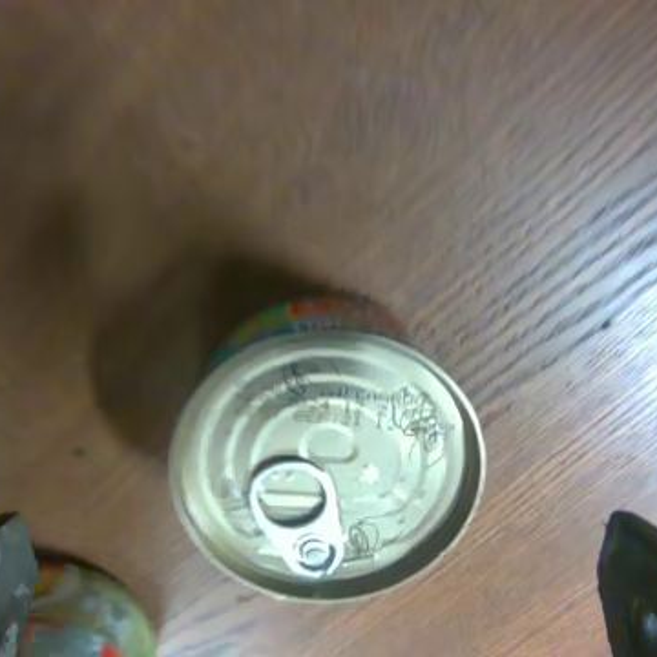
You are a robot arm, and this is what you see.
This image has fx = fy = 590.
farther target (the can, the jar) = jar
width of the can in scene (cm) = 7.2
